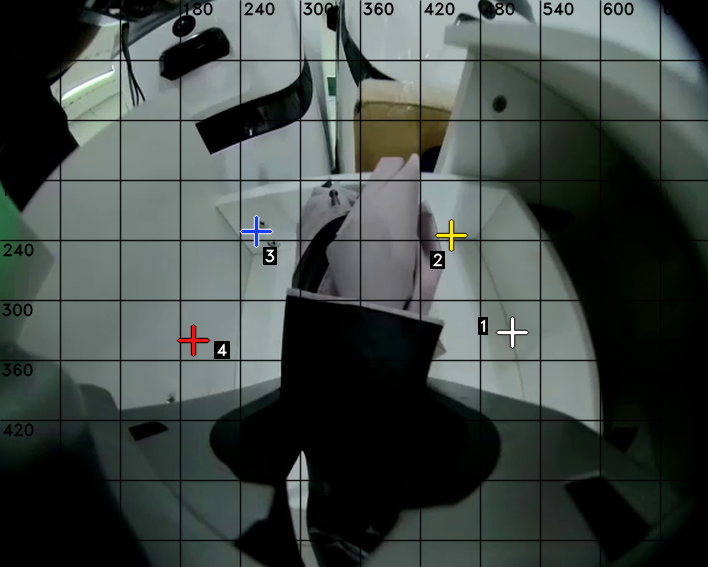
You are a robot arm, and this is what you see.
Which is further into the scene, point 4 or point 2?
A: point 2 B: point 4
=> A
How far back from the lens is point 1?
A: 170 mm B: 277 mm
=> A
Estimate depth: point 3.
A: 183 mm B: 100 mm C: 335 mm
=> A
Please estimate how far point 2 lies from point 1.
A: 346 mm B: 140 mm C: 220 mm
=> B
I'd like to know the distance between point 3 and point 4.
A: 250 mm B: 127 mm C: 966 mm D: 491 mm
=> B
